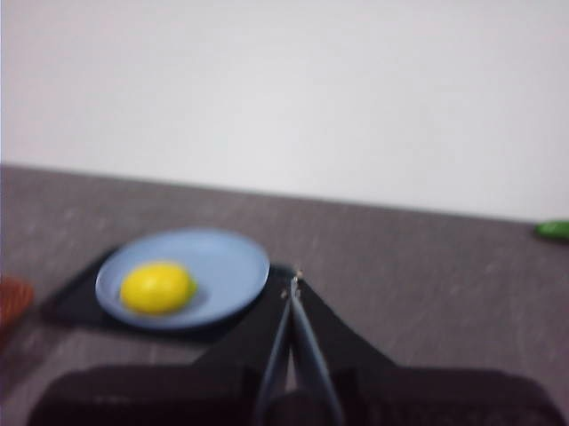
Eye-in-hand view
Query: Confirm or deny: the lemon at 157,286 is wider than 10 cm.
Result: No
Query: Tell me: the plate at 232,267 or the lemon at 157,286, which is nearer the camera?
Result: lemon
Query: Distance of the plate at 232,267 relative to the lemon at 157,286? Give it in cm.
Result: 12.7
